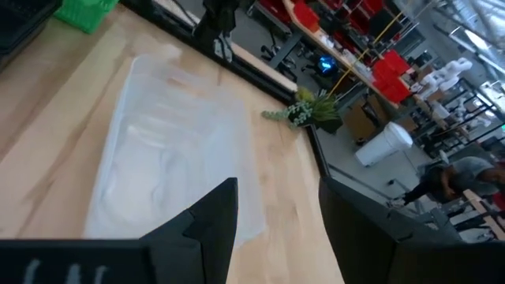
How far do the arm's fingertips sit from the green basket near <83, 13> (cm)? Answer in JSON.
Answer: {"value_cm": 44.4}
